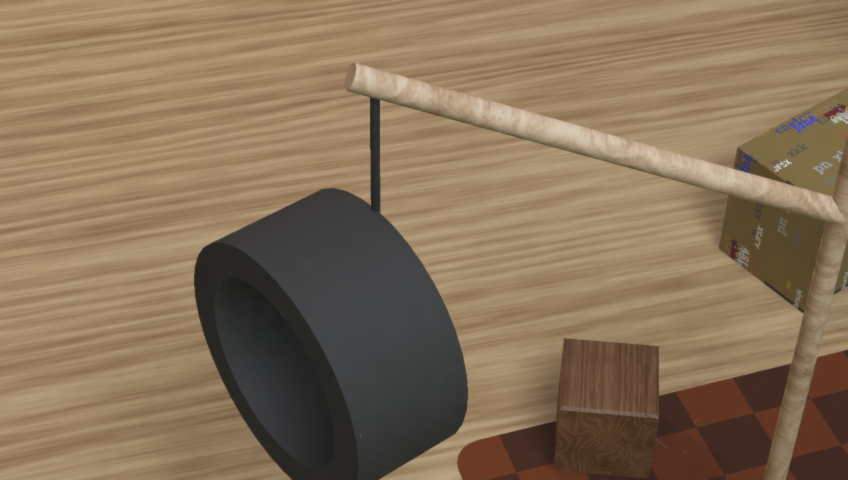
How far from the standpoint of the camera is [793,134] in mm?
914

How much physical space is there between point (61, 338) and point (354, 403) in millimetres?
393

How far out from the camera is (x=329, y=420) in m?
0.622

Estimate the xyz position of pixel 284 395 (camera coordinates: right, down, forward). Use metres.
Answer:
(-0.053, 0.059, 0.626)

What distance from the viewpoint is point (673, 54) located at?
110.0 centimetres

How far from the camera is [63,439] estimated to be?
0.846 metres

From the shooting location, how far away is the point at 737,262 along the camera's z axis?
950 millimetres

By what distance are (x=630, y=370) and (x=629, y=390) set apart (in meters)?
0.014

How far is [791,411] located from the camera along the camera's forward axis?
0.676m

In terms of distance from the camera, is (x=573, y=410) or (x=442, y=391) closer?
(x=442, y=391)

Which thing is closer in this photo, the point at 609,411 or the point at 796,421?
the point at 796,421

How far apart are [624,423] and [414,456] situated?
23.9cm

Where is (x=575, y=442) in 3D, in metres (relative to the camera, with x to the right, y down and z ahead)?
(0.075, 0.101, 0.817)

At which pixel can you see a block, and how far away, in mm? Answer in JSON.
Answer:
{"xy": [607, 408], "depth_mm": 801}

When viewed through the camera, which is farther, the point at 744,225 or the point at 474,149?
the point at 474,149

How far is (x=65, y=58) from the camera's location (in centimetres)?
108.7

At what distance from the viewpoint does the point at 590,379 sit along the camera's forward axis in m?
0.815

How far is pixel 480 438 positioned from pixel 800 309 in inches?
8.07
